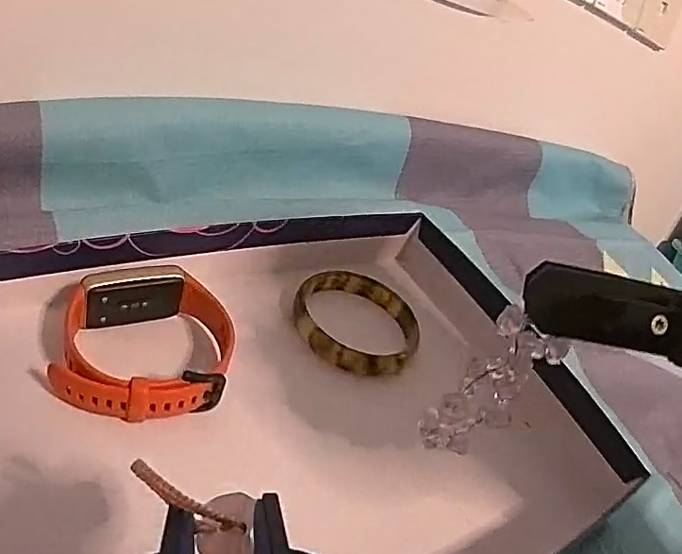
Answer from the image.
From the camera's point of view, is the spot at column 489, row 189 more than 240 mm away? Yep
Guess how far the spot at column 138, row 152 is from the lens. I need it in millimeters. The spot at column 138, row 152 sits about 309 mm away.
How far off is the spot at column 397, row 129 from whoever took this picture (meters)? It's roughly 0.414 m from the lens.
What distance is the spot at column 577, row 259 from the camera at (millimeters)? Looks like 441 mm.
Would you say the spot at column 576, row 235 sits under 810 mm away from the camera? Yep
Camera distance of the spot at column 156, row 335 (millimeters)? Estimated at 227 mm.
